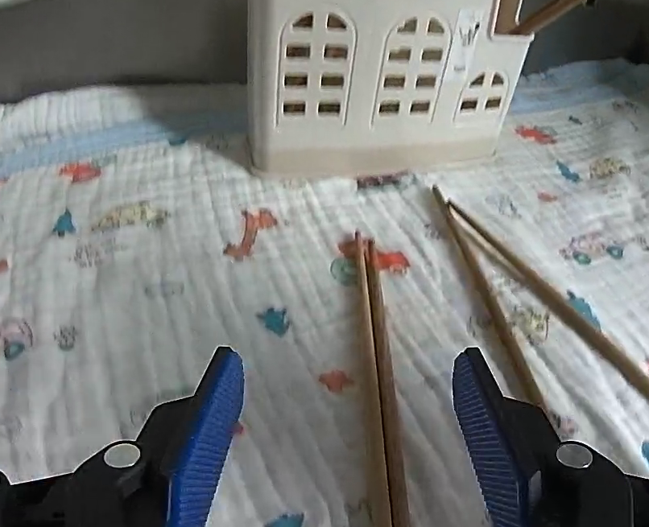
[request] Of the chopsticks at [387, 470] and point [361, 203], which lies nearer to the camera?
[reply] the chopsticks at [387, 470]
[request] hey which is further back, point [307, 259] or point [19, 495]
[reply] point [307, 259]
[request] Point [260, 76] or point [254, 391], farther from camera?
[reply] point [260, 76]
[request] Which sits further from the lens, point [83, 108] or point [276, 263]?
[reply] point [83, 108]
